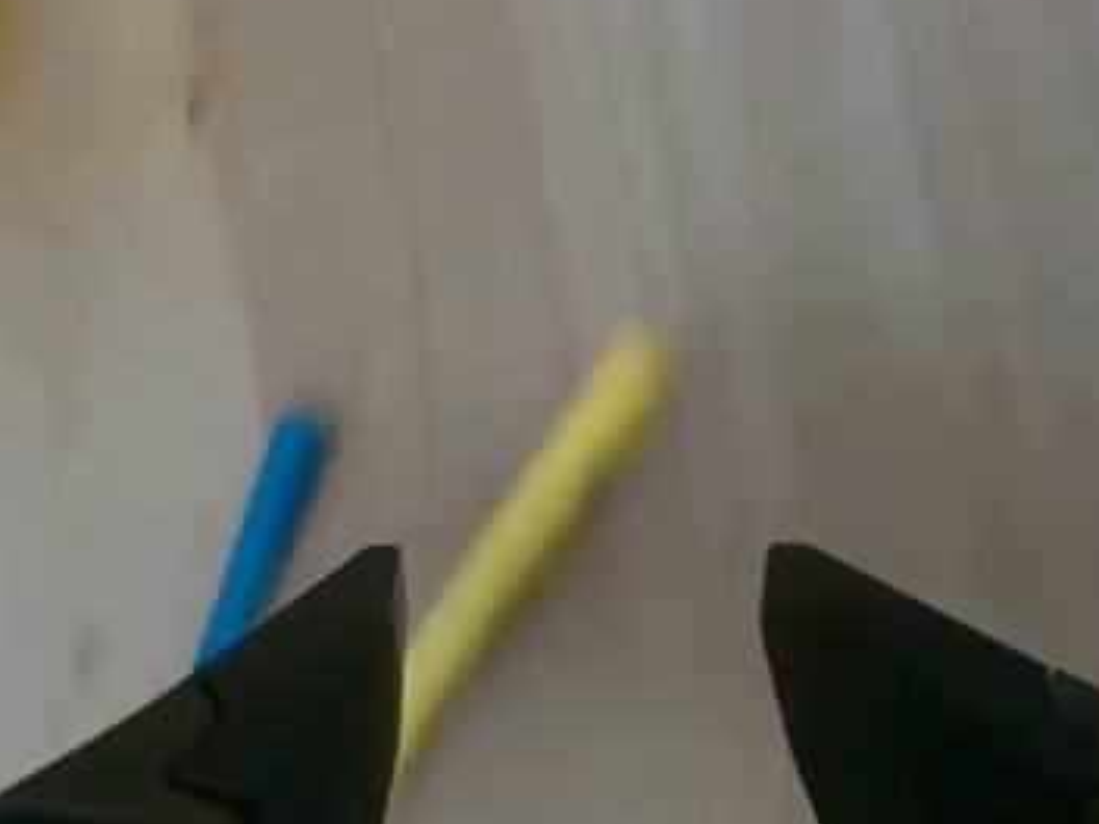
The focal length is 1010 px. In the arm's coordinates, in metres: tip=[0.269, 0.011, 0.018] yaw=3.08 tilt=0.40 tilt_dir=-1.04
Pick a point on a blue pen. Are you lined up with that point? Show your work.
Blue pen: pixel (301, 432)
Where the gripper would land: (628, 551)
Offset right in the image ≈ -0.047 m
Offset up in the image ≈ 0.017 m
Image right, in the arm's axes = (cos(yaw), sin(yaw)) = (cos(3.08), sin(3.08)) = (-0.998, 0.062)
Image up, in the arm's axes = (-sin(yaw), cos(yaw)) = (-0.062, -0.998)
Move = offset right * image right + offset up * image up = -0.047 * (-0.998, 0.062) + 0.017 * (-0.062, -0.998) = (0.046, -0.020) m
Target = tip + move = (0.269, 0.011) + (0.046, -0.020) = (0.315, -0.009) m
Distance to move = sqrt(0.046^2 + (-0.020)^2) = 0.050 m
Lined up (within 0.02 m)? 0.050 >= 0.02, so no
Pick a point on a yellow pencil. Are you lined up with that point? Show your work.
Yellow pencil: pixel (601, 426)
Where the gripper would land: (628, 551)
Offset right in the image ≈ -0.003 m
Offset up in the image ≈ 0.018 m
Image right, in the arm's axes = (cos(yaw), sin(yaw)) = (cos(3.08), sin(3.08)) = (-0.998, 0.062)
Image up, in the arm's axes = (-sin(yaw), cos(yaw)) = (-0.062, -0.998)
Move = offset right * image right + offset up * image up = -0.003 * (-0.998, 0.062) + 0.018 * (-0.062, -0.998) = (0.002, -0.018) m
Target = tip + move = (0.269, 0.011) + (0.002, -0.018) = (0.271, -0.007) m
Distance to move = sqrt(0.002^2 + (-0.018)^2) = 0.018 m
Lined up (within 0.02 m)? 0.018 < 0.02, so yes
